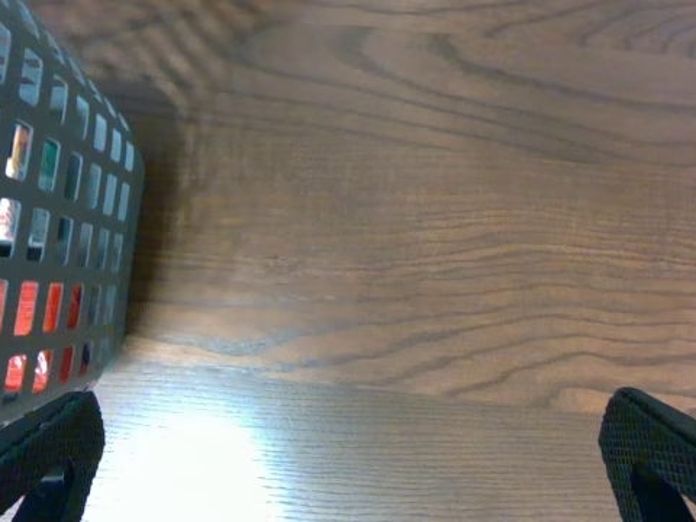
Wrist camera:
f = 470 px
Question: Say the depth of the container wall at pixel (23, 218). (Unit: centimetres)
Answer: Around 21.6 cm

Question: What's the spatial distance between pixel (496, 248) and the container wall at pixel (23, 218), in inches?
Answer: Around 11.9 in

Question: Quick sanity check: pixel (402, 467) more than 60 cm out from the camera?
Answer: No

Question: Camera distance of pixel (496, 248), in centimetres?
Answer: Around 36.4 cm

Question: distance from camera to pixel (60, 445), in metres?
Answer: Around 0.079 m

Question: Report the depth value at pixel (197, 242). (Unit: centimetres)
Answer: Around 37.4 cm

